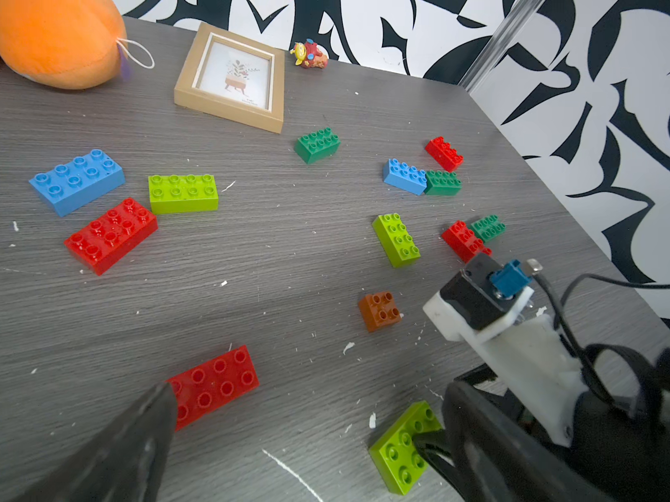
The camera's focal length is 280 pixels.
Query: If someone pokes the right side of the lime brick located at (x=398, y=461) from the camera's perspective, does it slide closer or farther with respect to the blue brick located at (x=77, y=182)?
Result: closer
Query: Suppose two grippers wait at opposite side edges of the image. Which one, right or left, has the shorter reach to the blue brick located at (x=77, y=182)?
Result: left
Query: Seen from the wrist camera, should the robot steer its gripper right or left to retreat from the lime brick located at (x=398, y=461)?
Result: left
